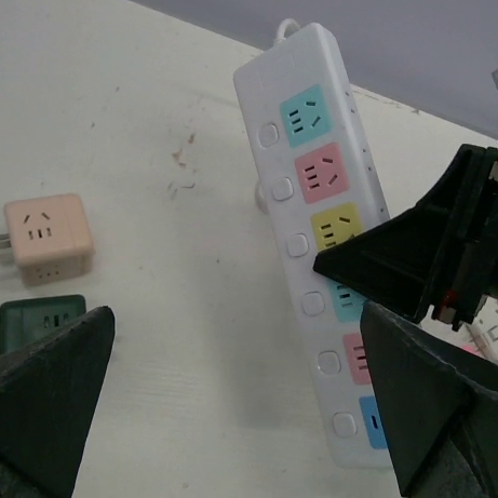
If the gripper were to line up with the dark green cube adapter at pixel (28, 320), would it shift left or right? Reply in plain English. That's left.
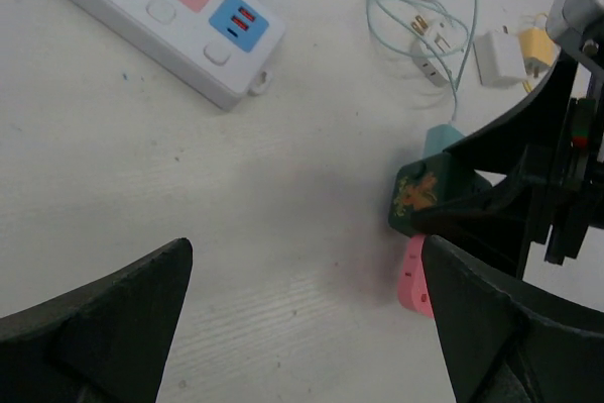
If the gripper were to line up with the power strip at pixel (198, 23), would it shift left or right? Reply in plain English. That's left.
